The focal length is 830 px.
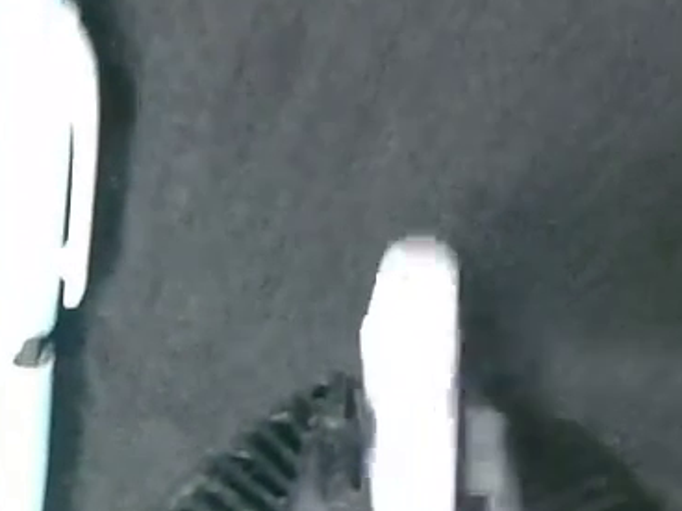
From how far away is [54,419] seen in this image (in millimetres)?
161

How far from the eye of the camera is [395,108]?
0.409 feet

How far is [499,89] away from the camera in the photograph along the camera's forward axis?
0.396 feet

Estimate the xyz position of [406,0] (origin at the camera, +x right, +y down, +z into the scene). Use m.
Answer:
(0.009, -0.035, 0.118)

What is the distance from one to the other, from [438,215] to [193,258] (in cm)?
4.1

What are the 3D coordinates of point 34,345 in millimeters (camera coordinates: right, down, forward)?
(-50, 15, 145)

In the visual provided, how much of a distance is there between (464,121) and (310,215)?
29 millimetres

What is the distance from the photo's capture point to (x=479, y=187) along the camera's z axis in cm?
12.8

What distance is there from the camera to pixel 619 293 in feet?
0.429

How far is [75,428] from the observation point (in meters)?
0.162

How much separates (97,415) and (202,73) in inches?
2.71

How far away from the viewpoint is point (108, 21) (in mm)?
127

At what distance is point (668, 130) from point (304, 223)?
58 millimetres

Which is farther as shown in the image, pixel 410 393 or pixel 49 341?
pixel 49 341

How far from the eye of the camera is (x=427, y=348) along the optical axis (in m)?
0.119

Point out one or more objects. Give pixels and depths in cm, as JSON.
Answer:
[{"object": "blurred white stick", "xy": [406, 319], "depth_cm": 11.8}]
